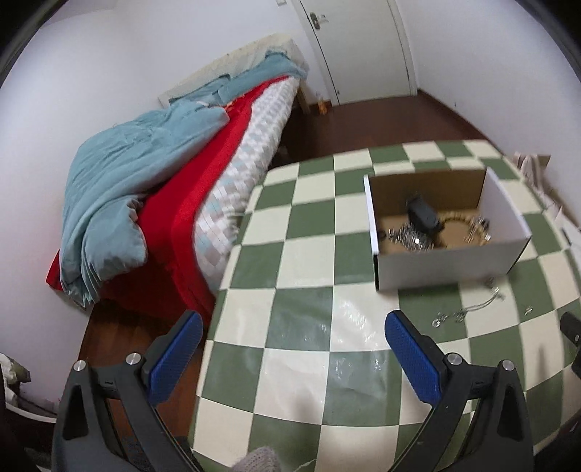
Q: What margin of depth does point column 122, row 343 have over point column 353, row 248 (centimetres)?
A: It's 63.0 cm farther away.
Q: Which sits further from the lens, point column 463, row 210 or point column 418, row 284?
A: Point column 463, row 210 is more distant.
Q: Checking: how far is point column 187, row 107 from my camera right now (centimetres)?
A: The camera is 73.4 cm from point column 187, row 107.
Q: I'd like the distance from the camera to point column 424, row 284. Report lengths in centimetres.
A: 21.1 cm.
